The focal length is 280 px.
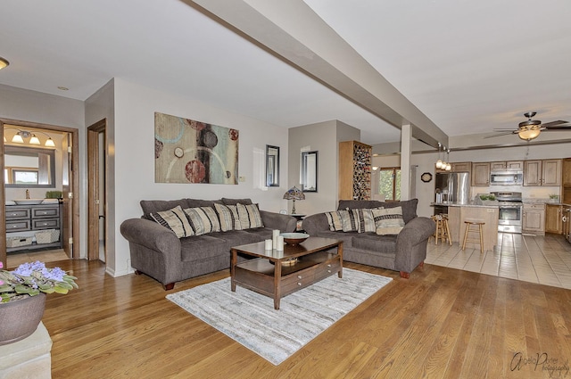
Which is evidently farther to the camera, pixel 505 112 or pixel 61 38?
pixel 505 112

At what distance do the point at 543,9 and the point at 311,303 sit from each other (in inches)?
122

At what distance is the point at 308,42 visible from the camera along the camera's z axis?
219cm

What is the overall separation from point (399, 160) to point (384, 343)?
8257 mm

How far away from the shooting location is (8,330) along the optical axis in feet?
3.67

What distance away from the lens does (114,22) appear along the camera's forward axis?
2354mm

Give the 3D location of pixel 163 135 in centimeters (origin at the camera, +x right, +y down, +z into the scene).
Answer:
(-175, -77, 405)

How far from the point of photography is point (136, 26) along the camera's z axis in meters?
2.40

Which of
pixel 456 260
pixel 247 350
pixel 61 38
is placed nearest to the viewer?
pixel 247 350

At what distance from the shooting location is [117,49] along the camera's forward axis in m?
2.81

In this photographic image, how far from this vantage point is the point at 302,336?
216 cm

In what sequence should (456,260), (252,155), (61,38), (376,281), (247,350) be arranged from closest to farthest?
(247,350) < (61,38) < (376,281) < (456,260) < (252,155)

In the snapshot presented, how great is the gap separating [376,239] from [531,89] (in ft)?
9.80

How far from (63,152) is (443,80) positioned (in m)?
6.17

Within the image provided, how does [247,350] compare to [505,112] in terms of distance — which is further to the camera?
[505,112]

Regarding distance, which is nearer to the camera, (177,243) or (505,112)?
(177,243)

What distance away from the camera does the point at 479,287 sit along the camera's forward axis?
3.29 meters

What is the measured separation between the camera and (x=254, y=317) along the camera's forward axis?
2449 mm

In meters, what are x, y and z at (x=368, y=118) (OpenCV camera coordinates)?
(1.60, -1.39, 5.50)

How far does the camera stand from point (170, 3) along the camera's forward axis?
2.10m

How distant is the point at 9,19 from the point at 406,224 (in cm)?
479

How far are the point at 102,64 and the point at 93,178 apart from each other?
6.47 feet

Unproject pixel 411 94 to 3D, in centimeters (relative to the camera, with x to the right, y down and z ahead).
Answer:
(187, -140, 419)
